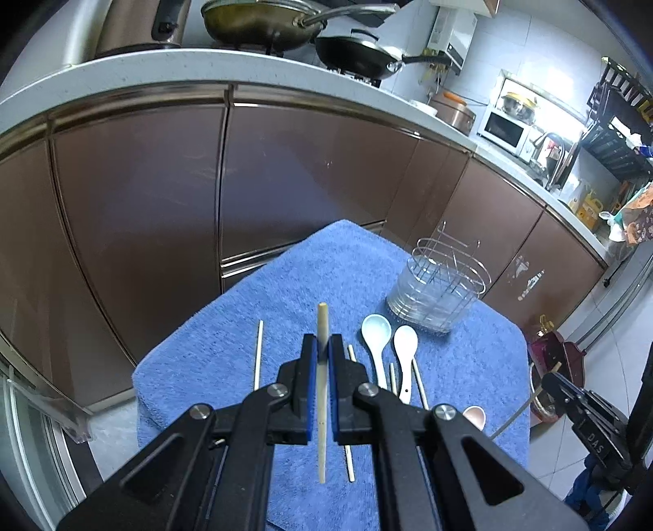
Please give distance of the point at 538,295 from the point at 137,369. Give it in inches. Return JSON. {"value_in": 57.5}
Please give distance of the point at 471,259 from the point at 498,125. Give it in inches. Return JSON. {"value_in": 39.0}
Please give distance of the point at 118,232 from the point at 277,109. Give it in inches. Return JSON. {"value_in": 12.2}
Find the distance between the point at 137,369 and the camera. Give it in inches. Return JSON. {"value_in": 9.3}
